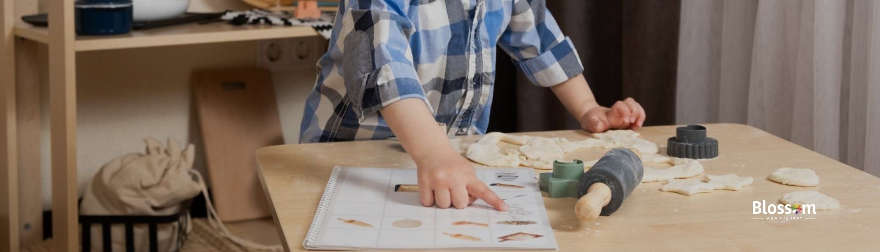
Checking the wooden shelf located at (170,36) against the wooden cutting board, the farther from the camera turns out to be the wooden cutting board.
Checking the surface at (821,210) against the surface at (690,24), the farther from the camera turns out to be the surface at (690,24).
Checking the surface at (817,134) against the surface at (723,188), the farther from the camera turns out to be the surface at (817,134).
